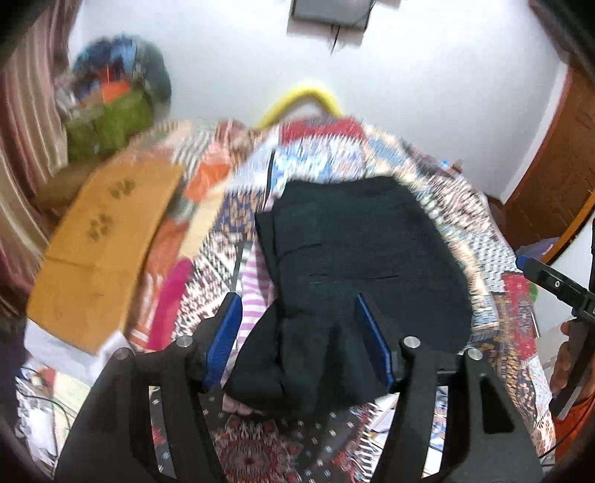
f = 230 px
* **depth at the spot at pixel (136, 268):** 34 centimetres
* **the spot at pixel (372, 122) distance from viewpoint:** 128 centimetres
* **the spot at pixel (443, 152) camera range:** 140 centimetres
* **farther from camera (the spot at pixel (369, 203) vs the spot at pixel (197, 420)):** The spot at pixel (369, 203)
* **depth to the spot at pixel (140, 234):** 39 centimetres
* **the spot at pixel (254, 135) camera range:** 73 centimetres
